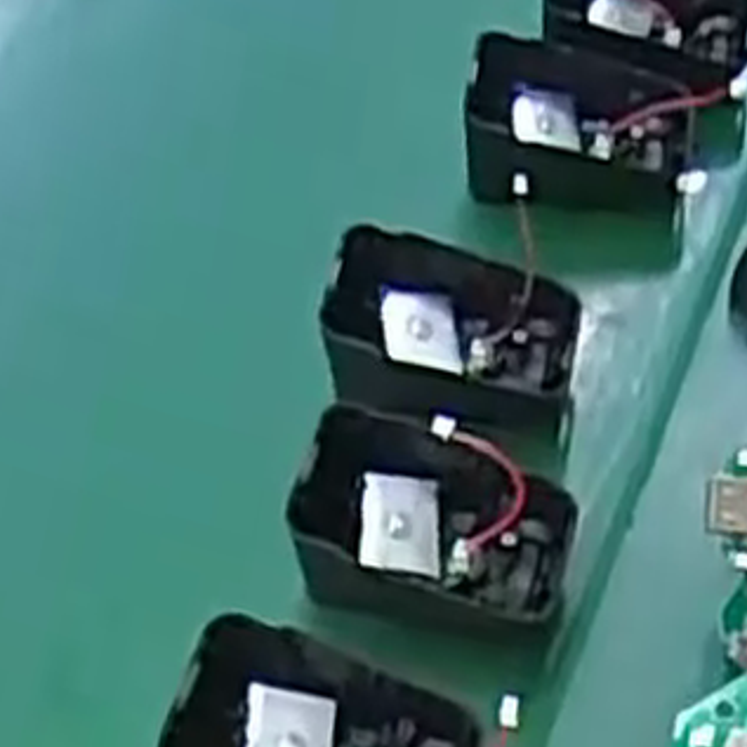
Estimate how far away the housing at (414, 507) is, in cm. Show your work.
Opposite edges: (287, 498), (570, 555)
Real size ≈ 7.3 cm
Size in pixels = √((570 − 287)² + (555 − 498)²) = 289 px
Focal length ≈ 1800 px
Depth = focal length × real size ÷ size in pixels = 1800 × 7.3 ÷ 289 = 45.5 cm
